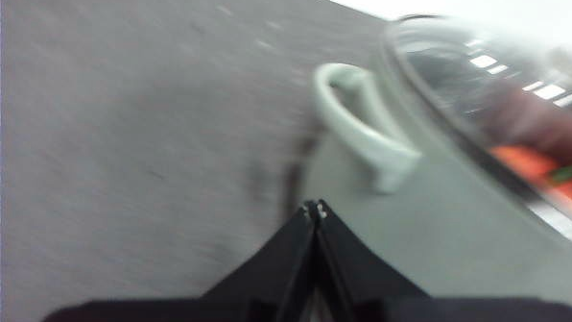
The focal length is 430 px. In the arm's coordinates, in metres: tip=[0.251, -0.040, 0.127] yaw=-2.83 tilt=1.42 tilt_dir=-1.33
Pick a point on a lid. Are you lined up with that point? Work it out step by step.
Lid: at (534, 115)
Where the gripper would land if lowered vertically: below the picture
Gap right in the picture ≈ 0.153 m
Gap up in the picture ≈ 0.153 m
Picture right, in the arm's axes = (cos(yaw), sin(yaw)) = (cos(-2.83), sin(-2.83)) = (-0.952, -0.307)
Picture up, in the arm's axes = (-sin(yaw), cos(yaw)) = (0.307, -0.952)
Move = gap right * picture right + gap up * picture up = 0.153 * (-0.952, -0.307) + 0.153 * (0.307, -0.952) = (-0.099, -0.193) m
Target = tip + move = (0.251, -0.040) + (-0.099, -0.193) = (0.152, -0.233) m
Distance to move = sqrt((-0.099)^2 + (-0.193)^2) = 0.217 m
Lined up (within 0.02 m)? 0.217 >= 0.02, so no
